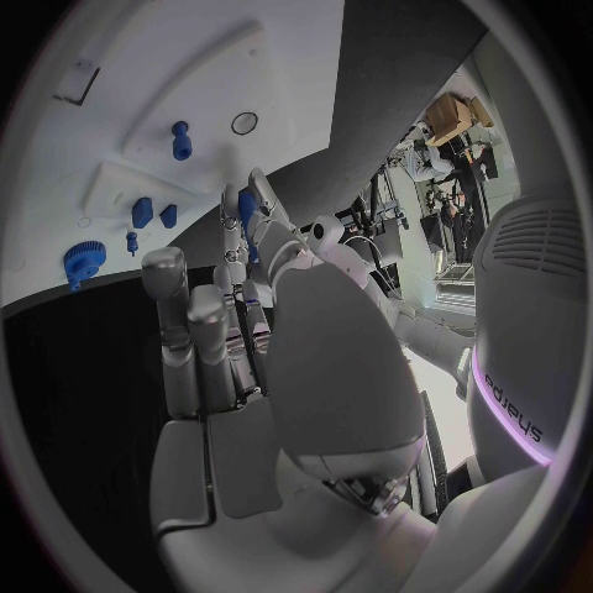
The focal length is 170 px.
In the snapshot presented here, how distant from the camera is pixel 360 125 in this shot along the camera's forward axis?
0.160 meters

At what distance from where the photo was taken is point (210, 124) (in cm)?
8.7

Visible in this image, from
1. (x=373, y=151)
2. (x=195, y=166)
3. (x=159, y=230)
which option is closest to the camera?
(x=195, y=166)

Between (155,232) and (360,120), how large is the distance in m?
0.291

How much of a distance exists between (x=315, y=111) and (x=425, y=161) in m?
2.566

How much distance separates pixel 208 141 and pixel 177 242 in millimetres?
212

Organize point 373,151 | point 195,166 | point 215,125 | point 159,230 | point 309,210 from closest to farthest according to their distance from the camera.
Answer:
point 215,125 → point 195,166 → point 159,230 → point 373,151 → point 309,210

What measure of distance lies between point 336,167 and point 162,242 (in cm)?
31.7

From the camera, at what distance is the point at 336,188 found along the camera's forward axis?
1.219 ft

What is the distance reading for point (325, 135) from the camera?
0.162 metres

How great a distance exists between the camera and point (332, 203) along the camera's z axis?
0.485m

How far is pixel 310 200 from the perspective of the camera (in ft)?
1.300

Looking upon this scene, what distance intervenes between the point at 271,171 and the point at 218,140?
0.332 ft

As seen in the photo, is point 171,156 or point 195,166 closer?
point 171,156

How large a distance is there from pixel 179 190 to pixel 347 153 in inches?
9.66

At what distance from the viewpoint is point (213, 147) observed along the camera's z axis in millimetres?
109

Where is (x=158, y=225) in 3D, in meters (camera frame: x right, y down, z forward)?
(-0.172, -0.073, 0.163)

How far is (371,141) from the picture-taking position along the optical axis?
0.200m

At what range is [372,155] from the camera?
244mm

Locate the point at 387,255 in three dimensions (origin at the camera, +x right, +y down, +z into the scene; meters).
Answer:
(0.880, -0.313, 1.390)

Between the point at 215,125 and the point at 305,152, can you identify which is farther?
the point at 305,152

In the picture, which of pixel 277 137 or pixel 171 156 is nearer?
pixel 171 156

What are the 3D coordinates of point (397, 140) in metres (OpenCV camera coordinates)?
(0.176, -0.213, 0.201)
